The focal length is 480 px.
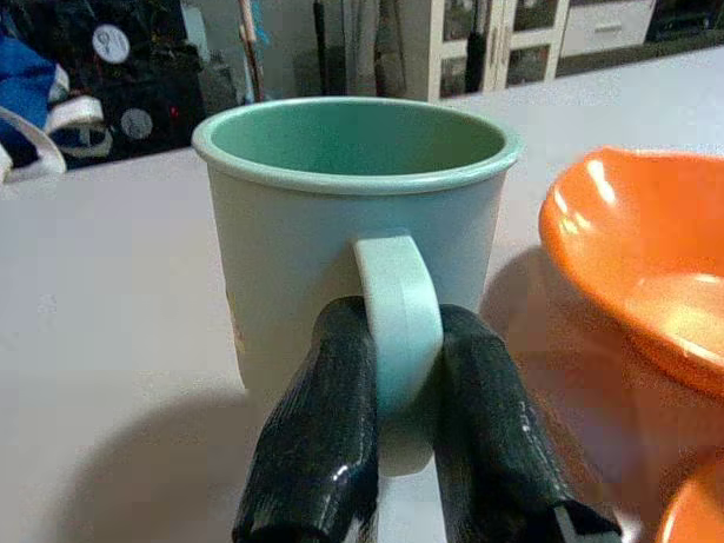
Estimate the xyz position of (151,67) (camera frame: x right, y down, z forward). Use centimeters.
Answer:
(-31.4, -30.3, 70.8)

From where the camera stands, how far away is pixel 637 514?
160 mm

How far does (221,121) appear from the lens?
134 mm

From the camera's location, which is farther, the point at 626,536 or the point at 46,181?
the point at 46,181

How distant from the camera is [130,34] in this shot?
2.215 feet

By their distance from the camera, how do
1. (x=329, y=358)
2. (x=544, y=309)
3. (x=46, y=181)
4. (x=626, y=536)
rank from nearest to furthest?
(x=329, y=358), (x=626, y=536), (x=544, y=309), (x=46, y=181)

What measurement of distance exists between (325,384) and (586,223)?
22.5 cm

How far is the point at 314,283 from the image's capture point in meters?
0.105

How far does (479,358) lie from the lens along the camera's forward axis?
0.234 feet

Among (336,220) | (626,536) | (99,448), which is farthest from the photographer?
(99,448)

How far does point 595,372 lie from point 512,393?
0.567ft

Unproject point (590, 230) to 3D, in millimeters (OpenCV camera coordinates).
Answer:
(120, -22, 250)

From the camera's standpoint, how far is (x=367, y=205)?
9.2cm

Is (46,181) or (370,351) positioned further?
(46,181)

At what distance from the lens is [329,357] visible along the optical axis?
7.1cm

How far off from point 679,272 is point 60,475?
0.313m

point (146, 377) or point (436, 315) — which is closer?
point (436, 315)

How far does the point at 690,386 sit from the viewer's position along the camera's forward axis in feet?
0.658

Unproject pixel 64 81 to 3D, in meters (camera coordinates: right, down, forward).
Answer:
(-0.375, -0.239, 0.597)

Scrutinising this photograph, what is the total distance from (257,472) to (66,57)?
772 mm

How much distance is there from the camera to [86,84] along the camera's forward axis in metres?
0.667

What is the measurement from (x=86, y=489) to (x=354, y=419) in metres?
0.165

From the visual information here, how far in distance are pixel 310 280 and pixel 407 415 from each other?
0.038 m
